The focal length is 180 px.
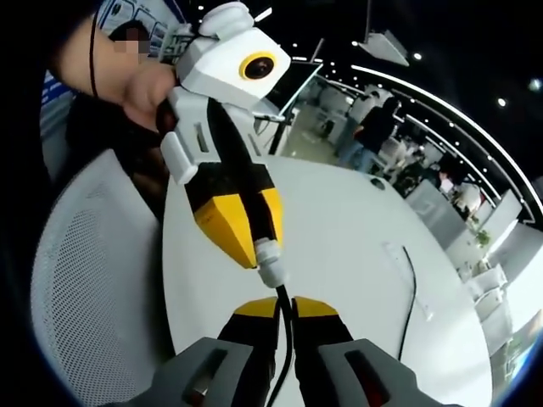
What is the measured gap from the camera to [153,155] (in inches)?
26.98

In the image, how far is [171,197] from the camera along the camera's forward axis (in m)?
0.346

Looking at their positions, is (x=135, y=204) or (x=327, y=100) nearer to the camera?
(x=135, y=204)

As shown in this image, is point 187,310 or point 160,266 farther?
point 160,266

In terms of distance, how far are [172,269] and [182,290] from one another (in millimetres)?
41

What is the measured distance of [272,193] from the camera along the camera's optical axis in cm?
13.8

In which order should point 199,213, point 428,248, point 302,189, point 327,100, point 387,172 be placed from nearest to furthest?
point 199,213 → point 302,189 → point 428,248 → point 387,172 → point 327,100

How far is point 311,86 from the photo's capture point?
13.285 ft

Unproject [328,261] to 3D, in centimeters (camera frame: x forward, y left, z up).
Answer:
(37.6, -10.9, -11.3)

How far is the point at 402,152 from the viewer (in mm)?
2411

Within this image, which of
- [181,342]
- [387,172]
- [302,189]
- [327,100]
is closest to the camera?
[181,342]

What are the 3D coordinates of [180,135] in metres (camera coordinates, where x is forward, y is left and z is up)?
(0.088, 0.059, 0.044)

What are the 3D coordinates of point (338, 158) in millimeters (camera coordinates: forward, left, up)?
(3381, -1197, 1055)

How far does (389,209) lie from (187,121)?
85.4 centimetres

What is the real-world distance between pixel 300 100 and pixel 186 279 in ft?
17.056

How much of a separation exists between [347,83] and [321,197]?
16.896ft

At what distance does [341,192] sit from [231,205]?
0.610 m

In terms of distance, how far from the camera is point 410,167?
2084 mm

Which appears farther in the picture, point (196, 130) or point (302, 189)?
point (302, 189)

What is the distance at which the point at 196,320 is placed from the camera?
0.662ft

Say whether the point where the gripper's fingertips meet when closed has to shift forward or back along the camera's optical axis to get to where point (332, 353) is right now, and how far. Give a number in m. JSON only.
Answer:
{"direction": "back", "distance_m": 0.078}

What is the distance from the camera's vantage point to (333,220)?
0.494 meters

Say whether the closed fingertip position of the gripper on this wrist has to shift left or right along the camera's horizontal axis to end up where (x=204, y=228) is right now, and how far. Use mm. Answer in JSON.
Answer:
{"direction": "left", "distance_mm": 48}

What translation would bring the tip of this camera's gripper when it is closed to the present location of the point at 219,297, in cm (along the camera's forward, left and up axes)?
(11.8, 9.7, -7.2)

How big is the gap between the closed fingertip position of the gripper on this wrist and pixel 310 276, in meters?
0.224

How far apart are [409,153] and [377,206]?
10.315 ft

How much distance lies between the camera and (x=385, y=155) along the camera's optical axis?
243.4 cm
